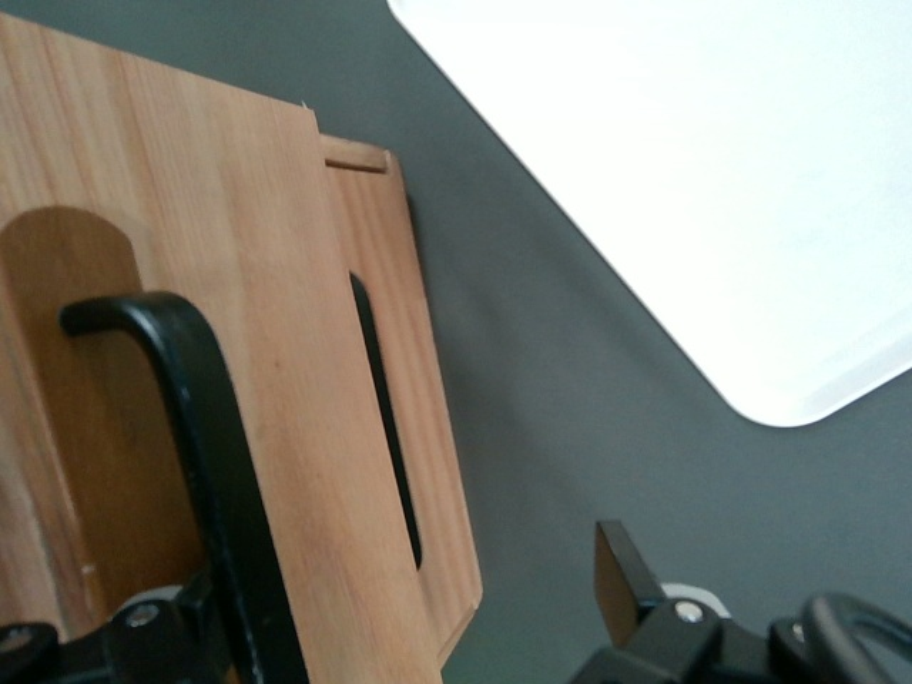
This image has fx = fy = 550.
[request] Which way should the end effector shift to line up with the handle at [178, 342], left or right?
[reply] That's left.
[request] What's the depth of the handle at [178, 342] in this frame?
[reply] Roughly 4.6 in.
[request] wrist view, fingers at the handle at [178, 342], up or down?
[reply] Up.
